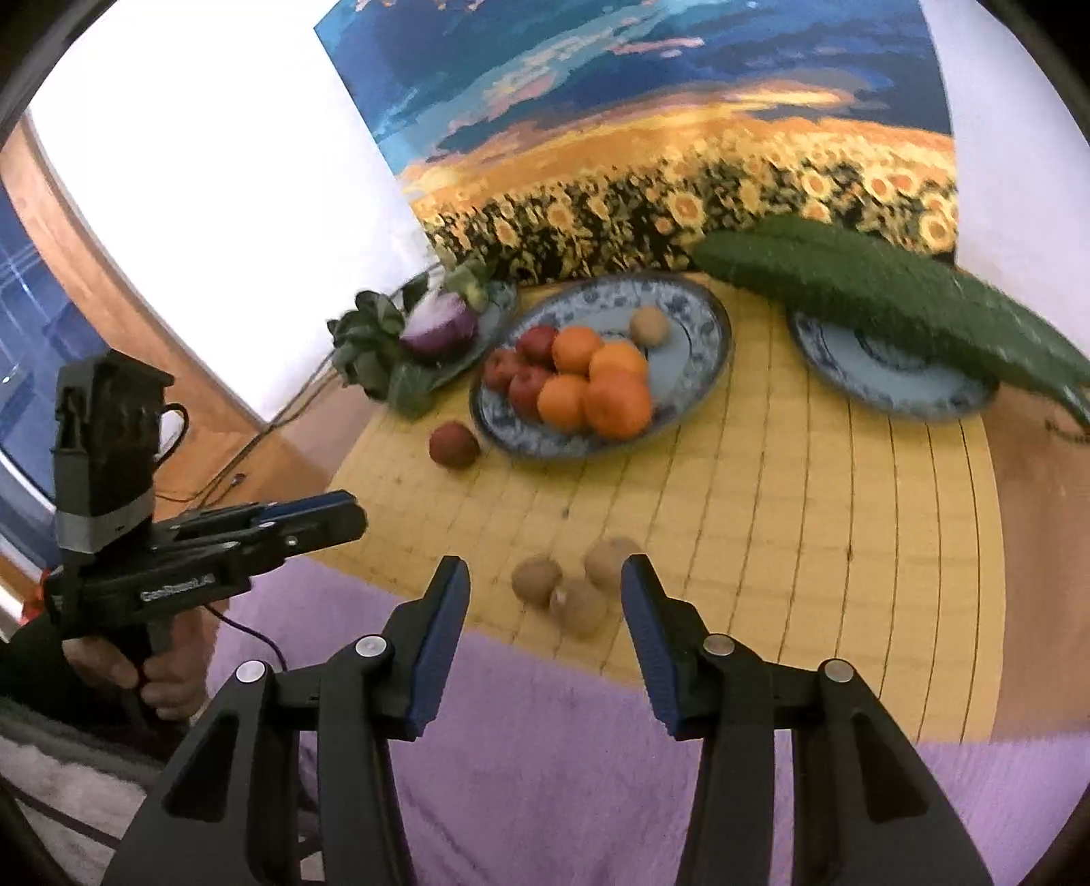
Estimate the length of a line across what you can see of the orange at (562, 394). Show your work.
True size ≈ 3.1 cm
Edge pixels: (560, 431), (564, 374)
Apparent size = √((564 − 560)² + (431 − 374)²) = 57 px
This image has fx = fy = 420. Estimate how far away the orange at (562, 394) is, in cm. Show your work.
Depth = focal length × true size / apparent size = 420 × 3.1 / 57 = 22.8 cm
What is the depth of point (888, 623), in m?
0.12
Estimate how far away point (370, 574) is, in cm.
25.1
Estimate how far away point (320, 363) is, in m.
0.52
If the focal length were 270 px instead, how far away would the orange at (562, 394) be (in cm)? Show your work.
Depth = focal length × true size / apparent size = 270 × 3.1 / 57 = 14.7 cm
